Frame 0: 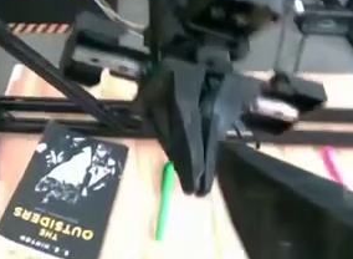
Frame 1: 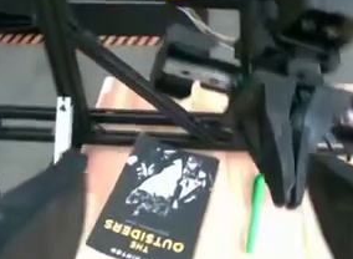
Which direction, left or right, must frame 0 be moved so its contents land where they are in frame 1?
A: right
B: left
A: right
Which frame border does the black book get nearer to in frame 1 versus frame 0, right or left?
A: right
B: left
A: right
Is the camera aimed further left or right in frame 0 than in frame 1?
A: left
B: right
B: right
